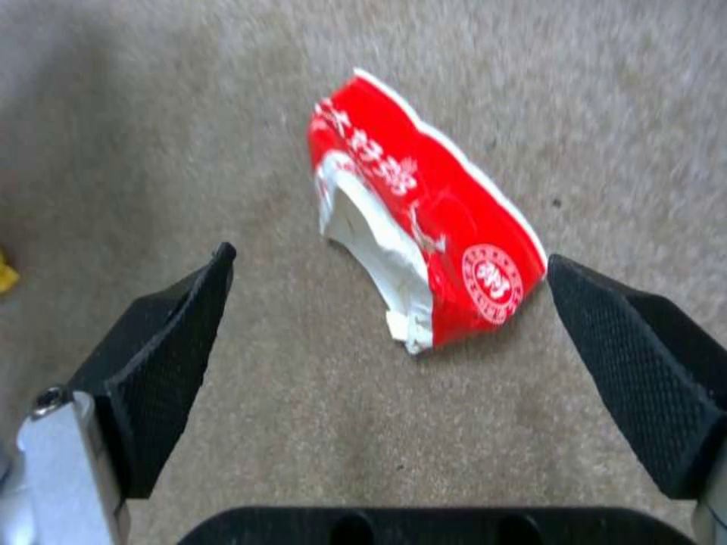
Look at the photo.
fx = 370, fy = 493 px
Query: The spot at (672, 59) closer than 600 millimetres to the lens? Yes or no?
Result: Yes
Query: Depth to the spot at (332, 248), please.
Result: Approximately 263 millimetres.
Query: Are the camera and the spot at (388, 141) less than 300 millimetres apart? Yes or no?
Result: Yes
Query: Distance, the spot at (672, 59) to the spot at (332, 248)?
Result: My estimate is 266 millimetres.
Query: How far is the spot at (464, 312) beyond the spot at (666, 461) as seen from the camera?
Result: I'd say 127 millimetres.
